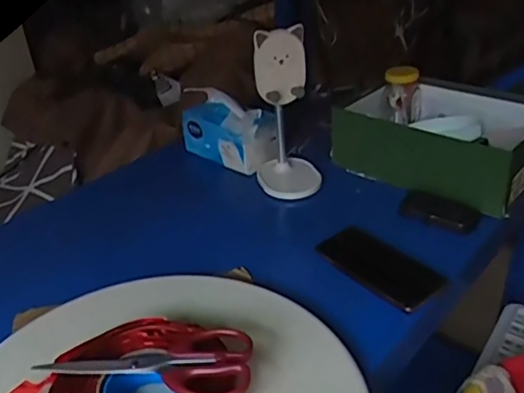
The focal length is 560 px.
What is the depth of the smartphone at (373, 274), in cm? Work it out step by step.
Edges: (328, 237), (429, 297)
Physical span across the view: about 14.9 cm
Apparent span = sqrt((429 - 328)^2 + (297 - 237)^2) = 117 px
Distance from the camera = focal length * physical span / apparent span = 560 * 14.9 / 117 = 71.3 cm
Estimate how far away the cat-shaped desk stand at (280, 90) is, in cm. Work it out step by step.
Edges: (271, 30), (292, 200)
Physical span across the view: about 26.4 cm
Apparent span = sqrt((292 - 271)^2 + (200 - 30)^2) = 171 px
Distance from the camera = focal length * physical span / apparent span = 560 * 26.4 / 171 = 86.5 cm
